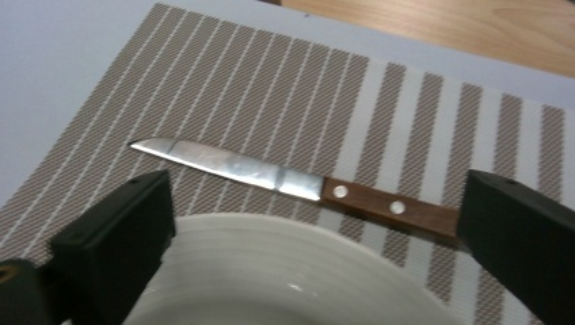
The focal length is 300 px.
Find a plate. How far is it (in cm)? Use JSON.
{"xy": [256, 268], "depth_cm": 10.9}
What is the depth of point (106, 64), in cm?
18.5
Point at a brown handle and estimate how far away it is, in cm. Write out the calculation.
Position in the image: (385, 207)
Edges: (387, 222), (394, 195)
Apparent span = √((394 - 387)² + (222 - 195)²) = 28 px
Real span ≈ 1.3 cm
Depth = focal length × real span / apparent span = 300 × 1.3 / 28 = 13.9 cm
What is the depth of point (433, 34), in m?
0.213
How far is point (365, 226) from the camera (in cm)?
14.4
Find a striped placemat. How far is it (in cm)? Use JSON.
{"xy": [347, 117], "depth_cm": 16.7}
